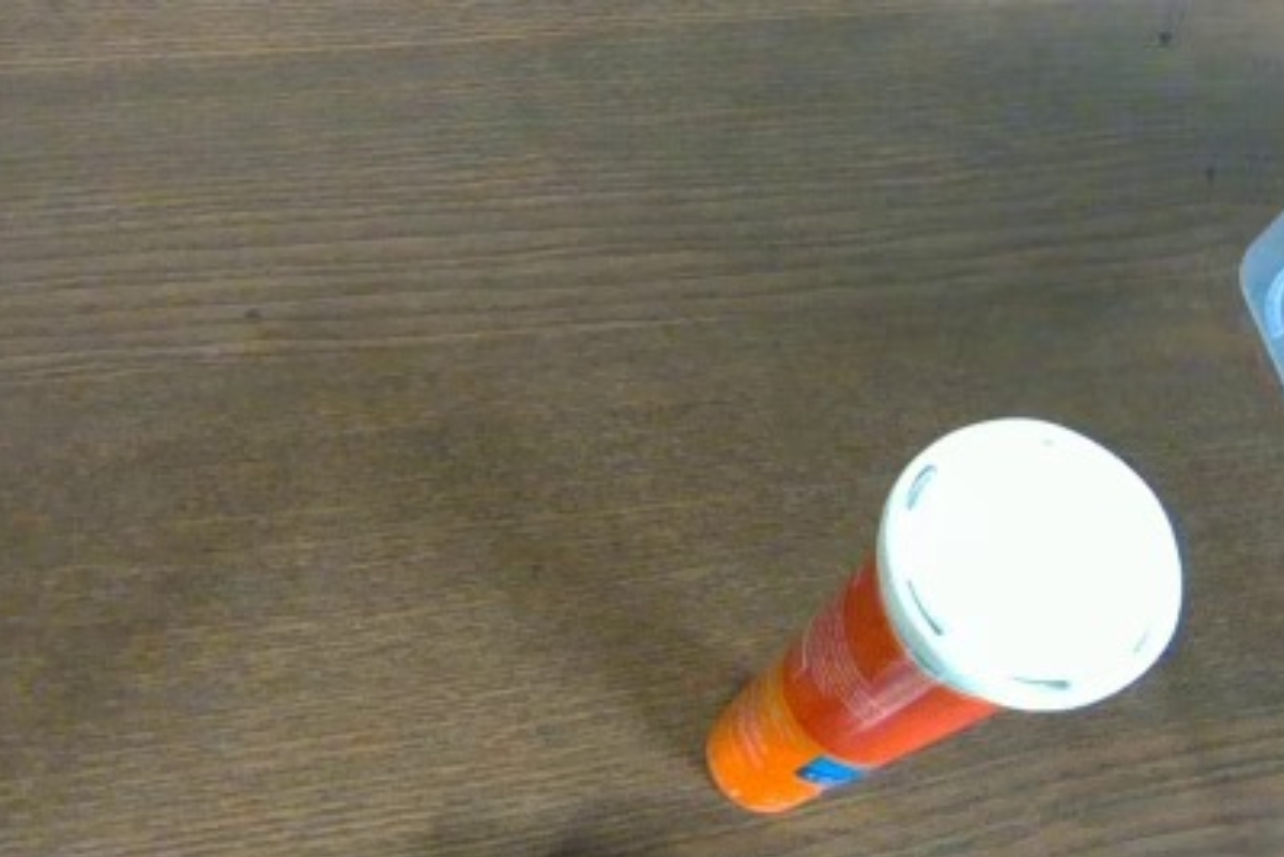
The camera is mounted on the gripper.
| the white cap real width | 0.03 meters |
